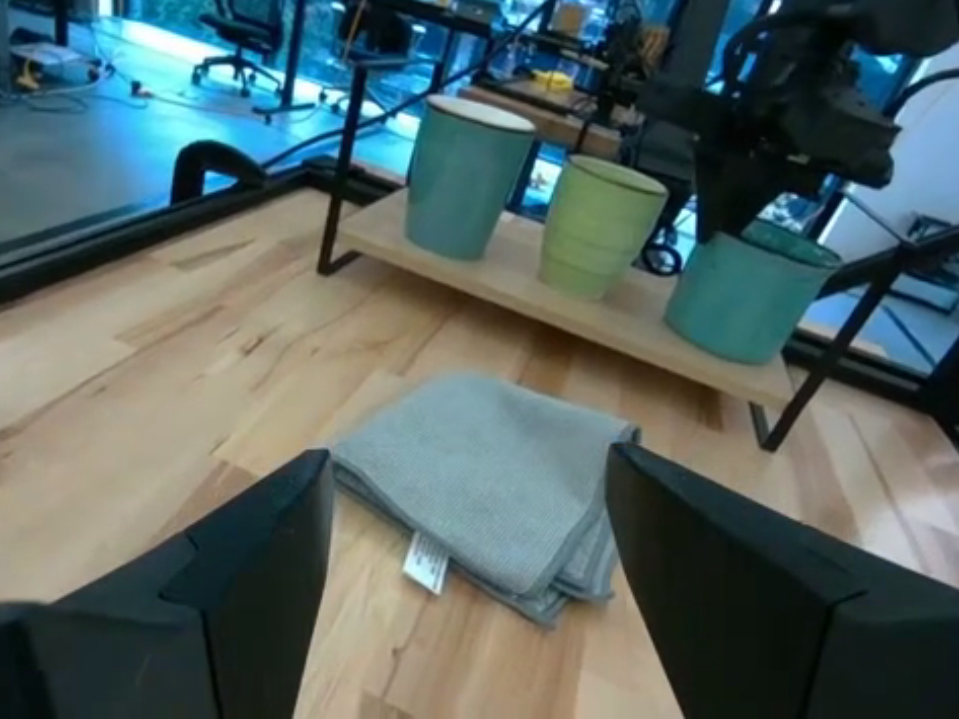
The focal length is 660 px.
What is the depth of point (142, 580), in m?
0.063
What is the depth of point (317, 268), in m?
0.590
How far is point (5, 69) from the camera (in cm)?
334.5
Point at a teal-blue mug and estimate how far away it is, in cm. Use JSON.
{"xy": [473, 142], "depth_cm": 52.0}
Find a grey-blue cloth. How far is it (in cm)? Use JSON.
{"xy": [473, 462], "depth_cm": 38.3}
